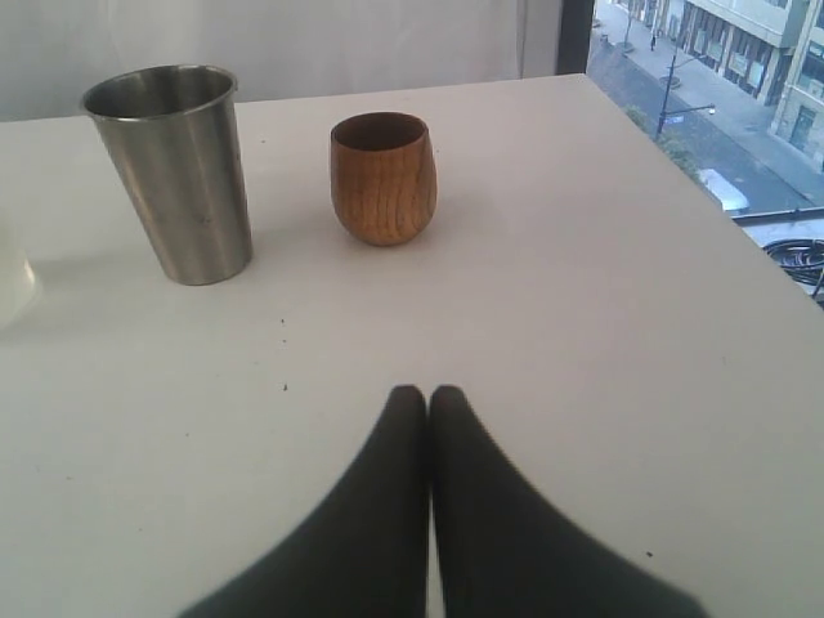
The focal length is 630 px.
1. Taking depth into account, what's the distance between the steel tumbler at pixel (180, 180) and the brown cup at pixel (383, 180) in cm? Number only.
13.0
2. The brown cup at pixel (383, 180): how wide in cm? Number only.
7.7
3. How far does the steel tumbler at pixel (180, 180) lie from the point of view of this shot in cm? Number only.
38.6
